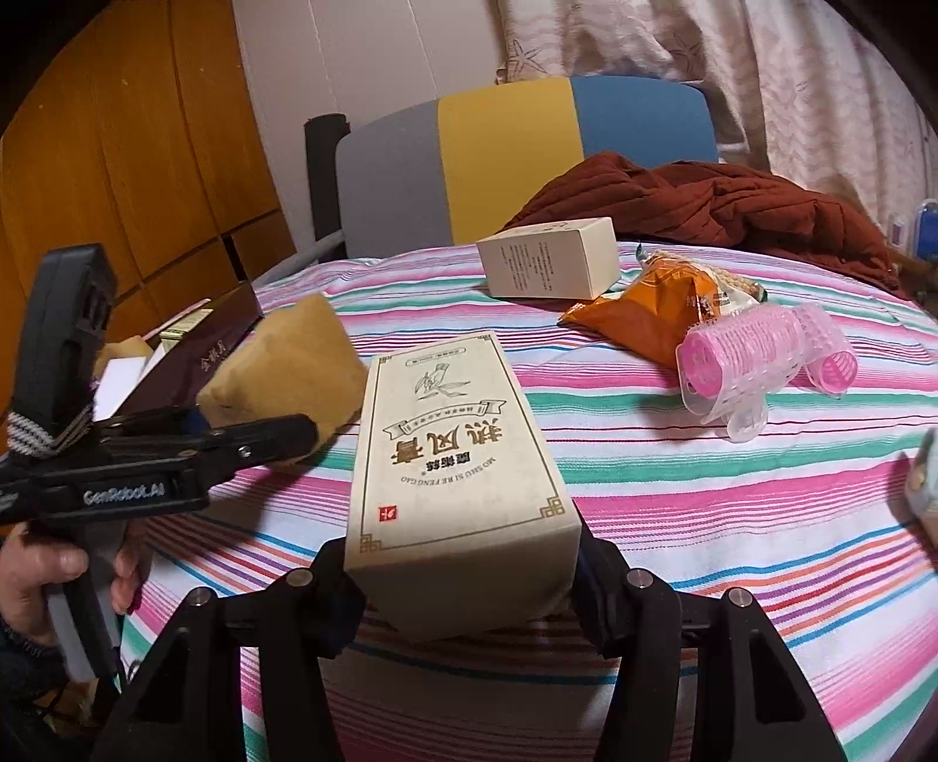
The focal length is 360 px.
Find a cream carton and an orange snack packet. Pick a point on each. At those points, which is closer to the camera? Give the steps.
Cream carton: at (464, 536), depth ~ 7.3 cm
Orange snack packet: at (675, 295), depth ~ 15.4 cm
Depths: 7.3 < 15.4
Answer: cream carton
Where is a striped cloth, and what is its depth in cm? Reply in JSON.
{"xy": [620, 445], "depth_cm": 14.4}
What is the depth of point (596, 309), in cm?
19.9
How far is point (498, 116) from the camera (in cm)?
70.0
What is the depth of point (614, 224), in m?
0.344
